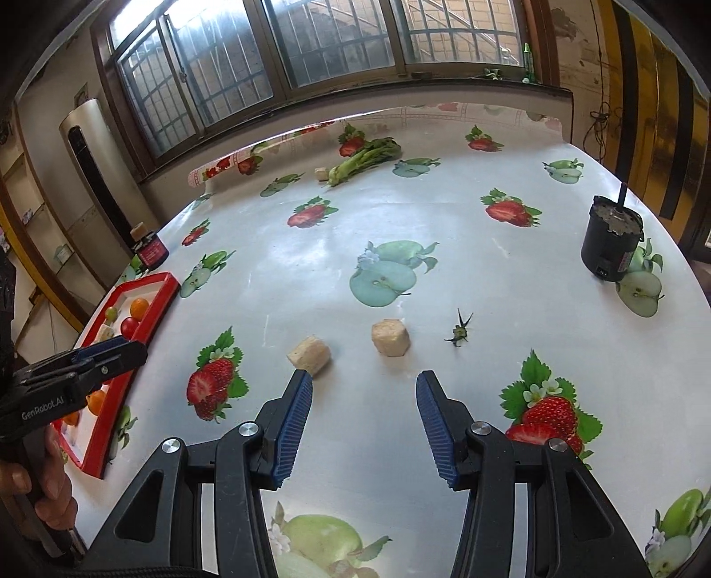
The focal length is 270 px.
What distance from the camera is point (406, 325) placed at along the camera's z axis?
0.21m

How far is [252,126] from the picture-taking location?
1151 millimetres

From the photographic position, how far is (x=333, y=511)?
0.431 ft

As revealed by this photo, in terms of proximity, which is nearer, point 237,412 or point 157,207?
point 237,412

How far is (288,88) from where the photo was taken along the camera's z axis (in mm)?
1065

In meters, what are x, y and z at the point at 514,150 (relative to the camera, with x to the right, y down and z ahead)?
(0.293, -0.302, 0.407)

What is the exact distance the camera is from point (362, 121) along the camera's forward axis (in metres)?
0.47

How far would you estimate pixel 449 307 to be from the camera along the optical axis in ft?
0.70

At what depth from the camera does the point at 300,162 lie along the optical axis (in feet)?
1.76

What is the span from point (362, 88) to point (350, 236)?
1.10 metres

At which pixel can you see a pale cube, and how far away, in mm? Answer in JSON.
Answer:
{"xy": [310, 354], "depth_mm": 188}

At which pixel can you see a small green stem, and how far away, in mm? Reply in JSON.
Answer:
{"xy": [460, 331], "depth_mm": 196}

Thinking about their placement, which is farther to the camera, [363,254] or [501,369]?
[363,254]

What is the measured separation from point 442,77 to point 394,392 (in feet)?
4.19

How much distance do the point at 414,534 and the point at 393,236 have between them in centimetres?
27.1

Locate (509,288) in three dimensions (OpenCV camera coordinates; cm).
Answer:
(12.6, -1.5, 21.1)

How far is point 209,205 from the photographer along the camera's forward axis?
1.802 ft

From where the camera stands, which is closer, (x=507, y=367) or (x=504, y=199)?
(x=507, y=367)

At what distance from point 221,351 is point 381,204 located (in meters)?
0.26

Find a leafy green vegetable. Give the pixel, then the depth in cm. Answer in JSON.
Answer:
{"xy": [362, 160], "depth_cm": 42.9}

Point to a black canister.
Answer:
[612,242]
